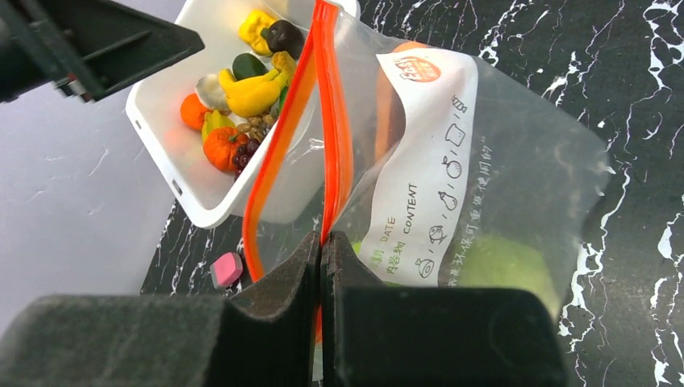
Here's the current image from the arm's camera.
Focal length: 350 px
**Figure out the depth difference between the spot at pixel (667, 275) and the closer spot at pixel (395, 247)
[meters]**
about 0.122 m

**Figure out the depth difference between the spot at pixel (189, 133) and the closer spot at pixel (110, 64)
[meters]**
about 0.393 m

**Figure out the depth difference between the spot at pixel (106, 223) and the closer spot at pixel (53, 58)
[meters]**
about 0.439 m

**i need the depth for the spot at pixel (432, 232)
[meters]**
about 0.165 m

